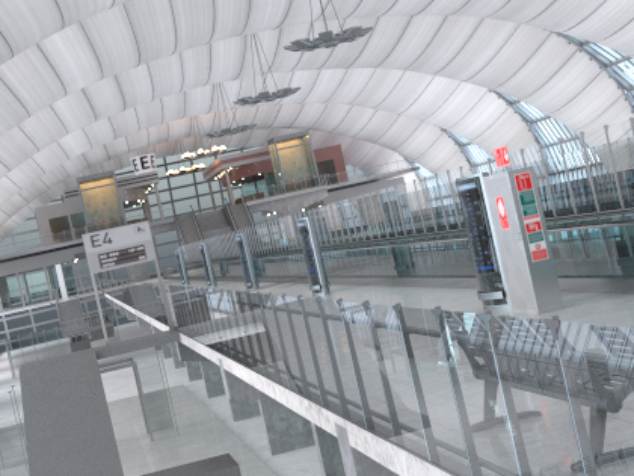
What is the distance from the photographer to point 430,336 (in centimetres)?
806

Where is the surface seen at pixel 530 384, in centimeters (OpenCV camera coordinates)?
(102, 70, 640)

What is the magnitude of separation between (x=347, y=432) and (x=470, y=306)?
27.9 ft

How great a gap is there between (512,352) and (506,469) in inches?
33.8

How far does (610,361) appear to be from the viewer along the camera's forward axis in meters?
5.34

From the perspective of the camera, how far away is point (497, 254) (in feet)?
59.4

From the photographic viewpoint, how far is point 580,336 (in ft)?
18.4

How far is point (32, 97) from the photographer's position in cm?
6296

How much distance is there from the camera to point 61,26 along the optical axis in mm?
47842

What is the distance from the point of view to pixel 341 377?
444 inches

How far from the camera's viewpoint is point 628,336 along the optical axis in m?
5.10

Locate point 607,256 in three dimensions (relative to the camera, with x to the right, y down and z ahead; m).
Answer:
(3.78, 0.23, 17.33)

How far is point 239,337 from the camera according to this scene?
1823cm

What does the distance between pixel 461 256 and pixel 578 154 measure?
332 centimetres

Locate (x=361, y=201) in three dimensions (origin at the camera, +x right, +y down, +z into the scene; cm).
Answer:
(126, -102, 3768)

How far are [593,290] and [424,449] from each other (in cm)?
941

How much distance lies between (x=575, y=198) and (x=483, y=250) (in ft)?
14.1
